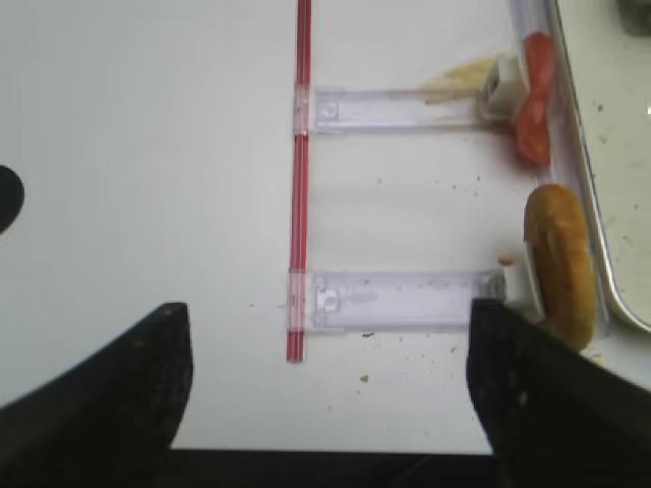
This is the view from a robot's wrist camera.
Please compute the straight-line distance between the tray near 601,254 and the red strip near 299,203.
About 7.6 inches
What's the as-the-crow-flies distance from the point at 232,48 to the point at 293,142?
About 3.8 inches
camera to the tray near 601,254 distance pls
About 12.3 inches
